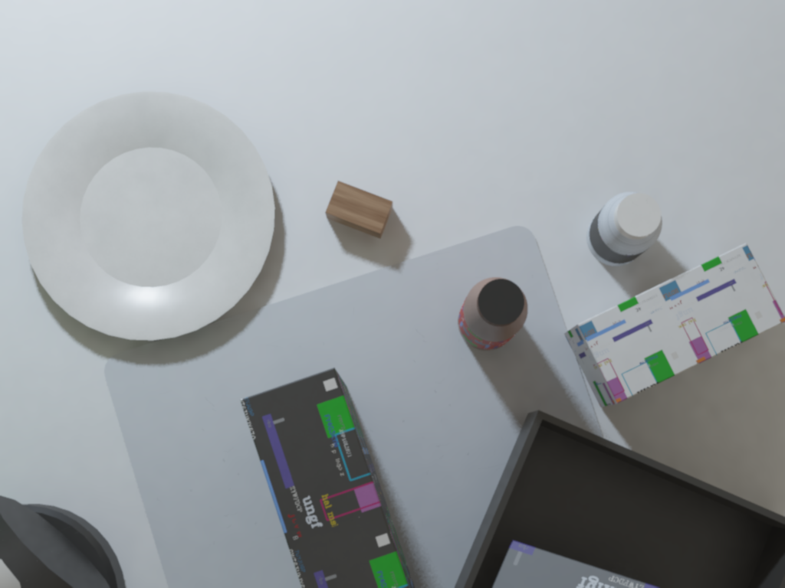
the block at (359, 209) width, estimated (millimetres): 29
camera range to the block at (359, 209) (millimetres): 1010
the block at (359, 209) length (millimetres): 45
